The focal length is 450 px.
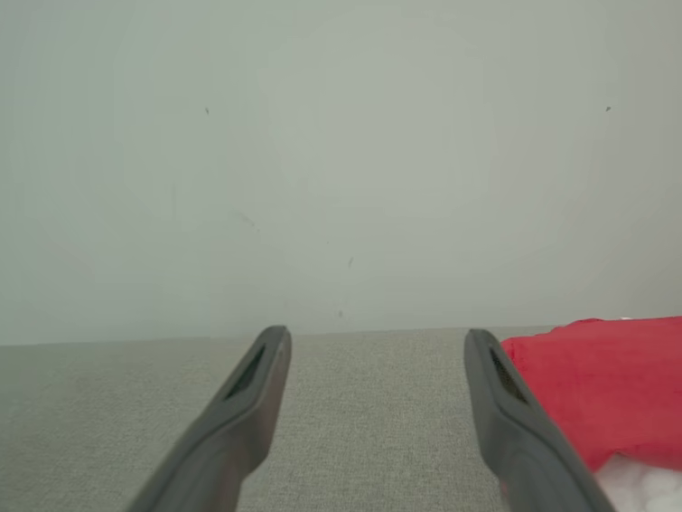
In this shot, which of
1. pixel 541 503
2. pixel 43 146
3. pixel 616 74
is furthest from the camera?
pixel 43 146

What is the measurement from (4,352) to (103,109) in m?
0.362

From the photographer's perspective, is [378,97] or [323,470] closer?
[323,470]

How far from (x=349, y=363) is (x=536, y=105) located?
16.84 inches

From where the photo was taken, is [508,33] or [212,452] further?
[508,33]

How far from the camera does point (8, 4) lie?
0.665 meters

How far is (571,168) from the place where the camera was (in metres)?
0.596

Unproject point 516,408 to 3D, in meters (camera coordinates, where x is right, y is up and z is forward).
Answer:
(0.032, -0.028, 0.078)

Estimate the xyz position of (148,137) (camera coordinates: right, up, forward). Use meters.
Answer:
(-0.282, 0.175, 0.694)

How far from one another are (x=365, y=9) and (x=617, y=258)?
1.622 ft

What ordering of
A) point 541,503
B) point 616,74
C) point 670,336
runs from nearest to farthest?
point 541,503, point 670,336, point 616,74

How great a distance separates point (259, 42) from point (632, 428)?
0.610m

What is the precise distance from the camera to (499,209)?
633 mm

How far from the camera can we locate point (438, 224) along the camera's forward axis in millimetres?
657

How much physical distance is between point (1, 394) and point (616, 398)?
19.71 inches

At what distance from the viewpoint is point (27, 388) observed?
0.428 metres

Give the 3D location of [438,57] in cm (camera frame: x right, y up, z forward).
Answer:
(12.8, 25.8, 58.2)

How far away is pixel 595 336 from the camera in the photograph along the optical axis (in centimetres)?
28.1

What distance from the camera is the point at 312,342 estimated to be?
447mm

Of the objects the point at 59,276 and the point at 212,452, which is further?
the point at 59,276

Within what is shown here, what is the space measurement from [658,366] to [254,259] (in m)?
0.589

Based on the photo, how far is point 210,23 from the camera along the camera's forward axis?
2.045ft

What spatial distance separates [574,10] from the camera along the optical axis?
20.99 inches
